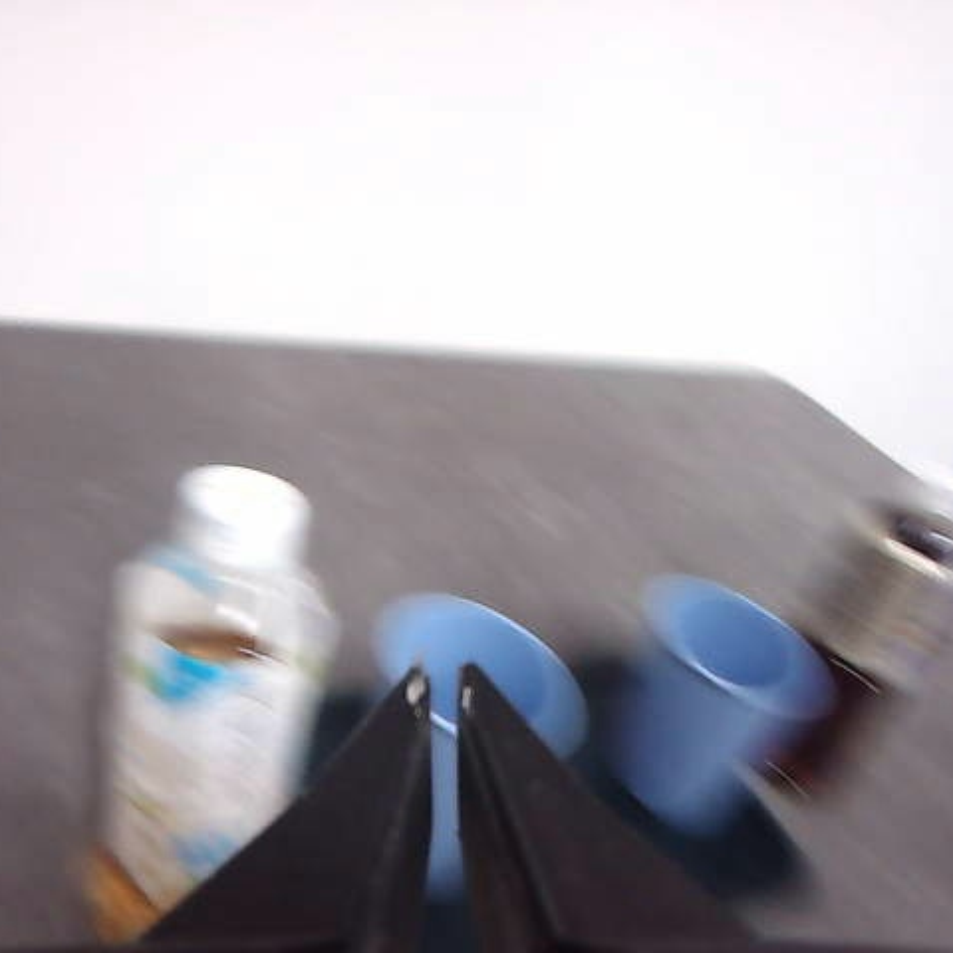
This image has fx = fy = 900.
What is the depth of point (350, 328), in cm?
88.2
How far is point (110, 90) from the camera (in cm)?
66.1
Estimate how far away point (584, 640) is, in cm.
62.2
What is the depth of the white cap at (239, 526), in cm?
28.5
